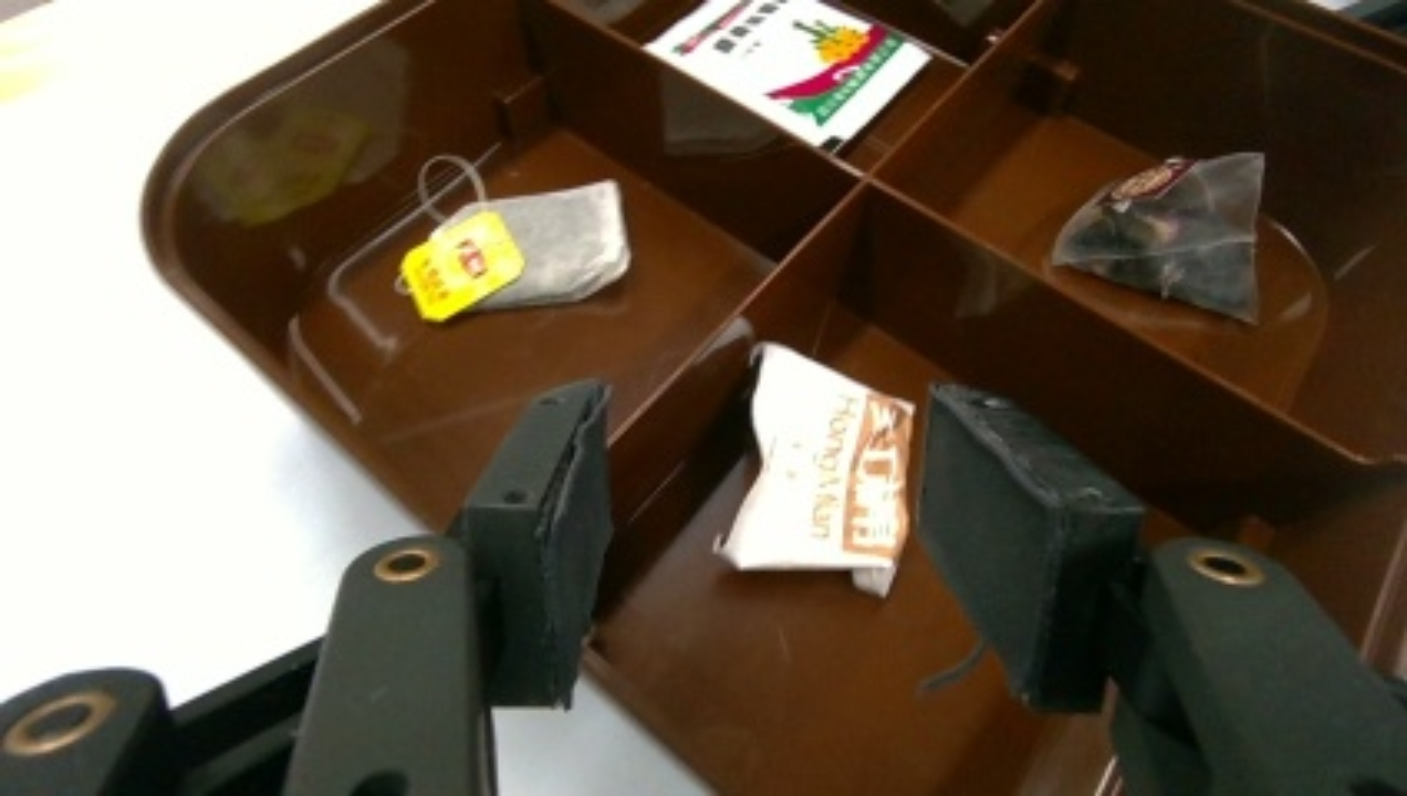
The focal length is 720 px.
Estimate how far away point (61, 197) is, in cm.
22.8
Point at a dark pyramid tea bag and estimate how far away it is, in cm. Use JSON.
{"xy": [1169, 233], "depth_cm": 20.3}
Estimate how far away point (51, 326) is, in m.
0.207
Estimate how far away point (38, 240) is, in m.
0.221
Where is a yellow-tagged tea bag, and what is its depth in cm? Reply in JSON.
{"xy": [532, 250], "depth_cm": 20.9}
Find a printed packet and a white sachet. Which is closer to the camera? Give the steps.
Printed packet: pixel (798, 58), depth ≈ 25.2 cm
White sachet: pixel (824, 479), depth ≈ 17.4 cm
Depths: 17.4 < 25.2
Closer: white sachet
